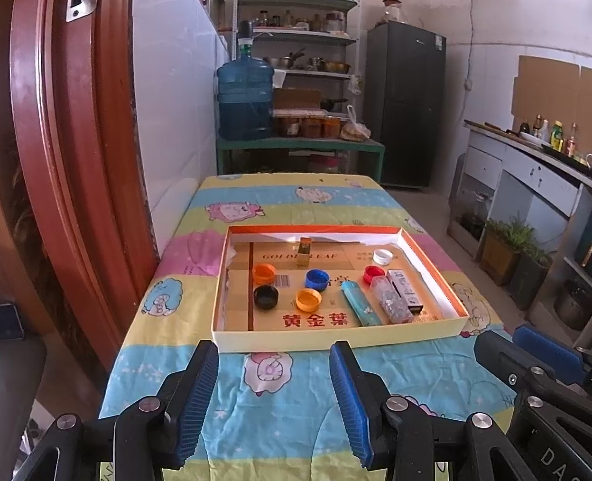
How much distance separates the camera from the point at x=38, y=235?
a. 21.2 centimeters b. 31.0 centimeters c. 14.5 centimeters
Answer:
b. 31.0 centimeters
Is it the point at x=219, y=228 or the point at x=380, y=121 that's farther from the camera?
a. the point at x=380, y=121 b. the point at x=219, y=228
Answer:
a. the point at x=380, y=121
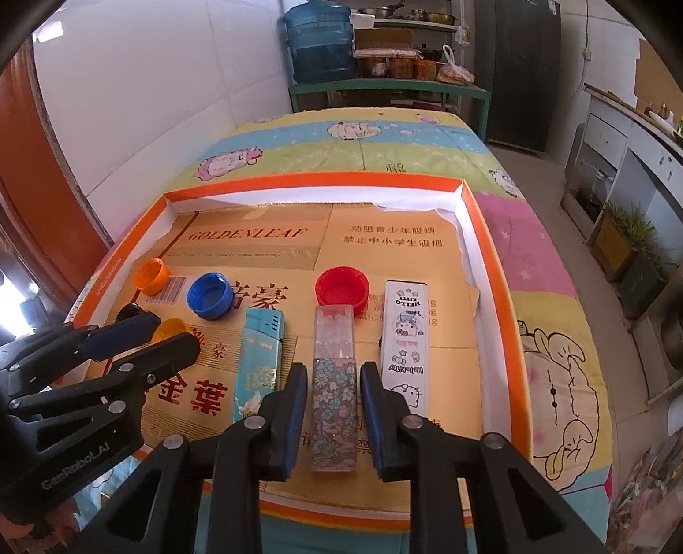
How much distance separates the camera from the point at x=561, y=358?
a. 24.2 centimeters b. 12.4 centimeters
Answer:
b. 12.4 centimeters
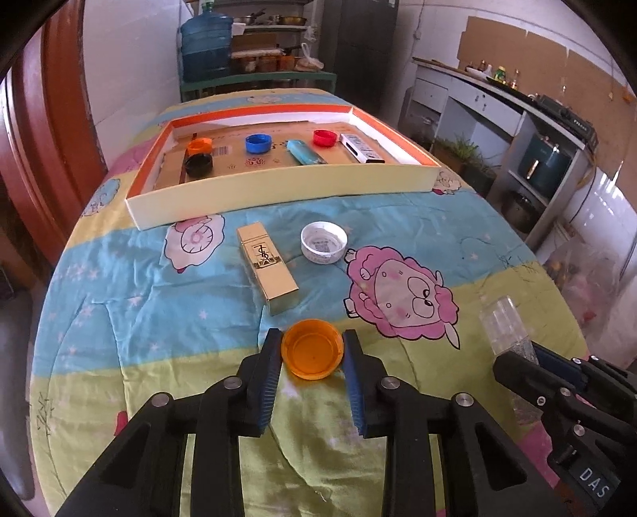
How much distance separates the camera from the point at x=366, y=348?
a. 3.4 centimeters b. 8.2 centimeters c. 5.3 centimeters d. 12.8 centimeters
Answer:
d. 12.8 centimeters
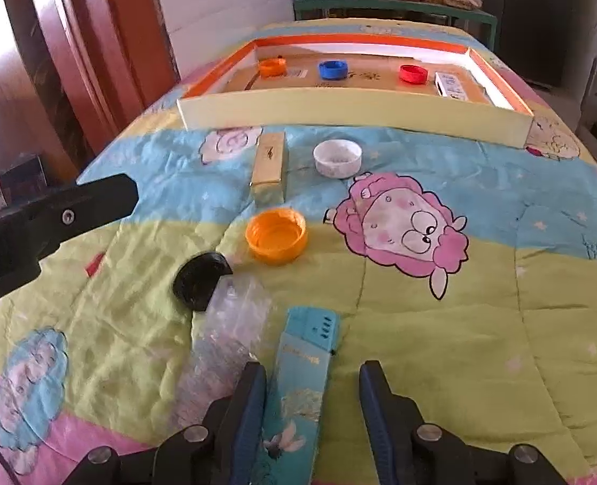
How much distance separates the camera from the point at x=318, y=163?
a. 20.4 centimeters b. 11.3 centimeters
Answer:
a. 20.4 centimeters
